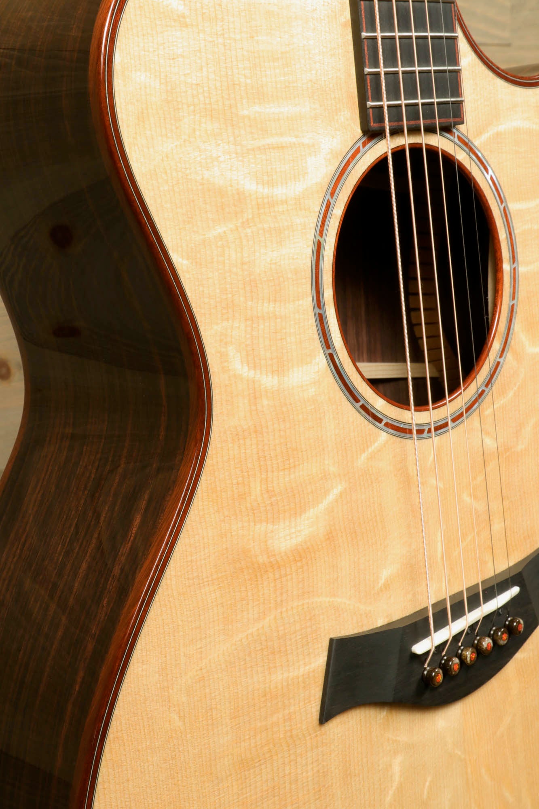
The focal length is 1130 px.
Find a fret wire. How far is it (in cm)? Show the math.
Position in the image: (415, 102)
Endpoints: (366, 104), (463, 99)
Size in pixels = √((463 − 366)² + (104 − 99)²) = 97 px
Actual size ≈ 5.2 cm
Depth = focal length × actual size ÷ size in pixels = 1130 × 5.2 ÷ 97 = 60.6 cm
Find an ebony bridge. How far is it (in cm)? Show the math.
Position in the image: (404, 667)
Endpoints: (323, 696), (538, 601)
Size in pixels = √((538 − 323)² + (696 − 601)²) = 235 px
Actual size ≈ 12.9 cm
Depth = focal length × actual size ÷ size in pixels = 1130 × 12.9 ÷ 235 = 62.0 cm
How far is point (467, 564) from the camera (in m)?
0.66
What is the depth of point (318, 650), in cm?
59.1
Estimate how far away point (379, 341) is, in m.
0.79
